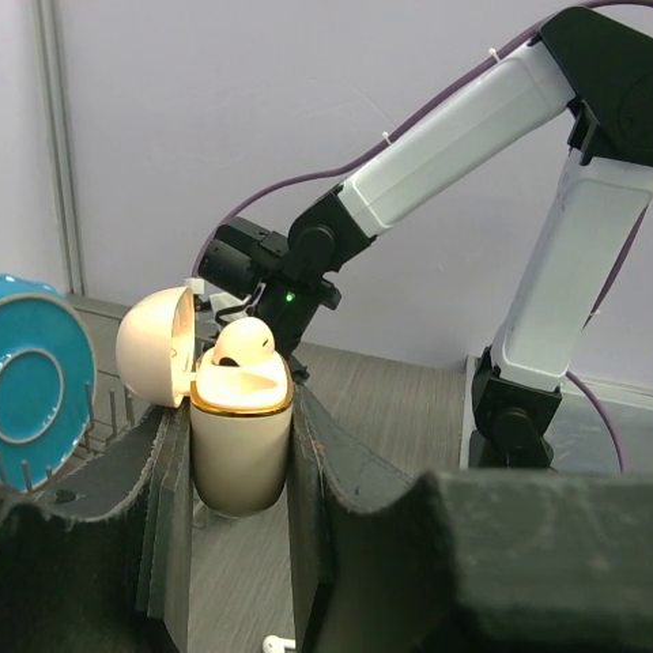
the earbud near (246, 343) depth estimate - 12 cm
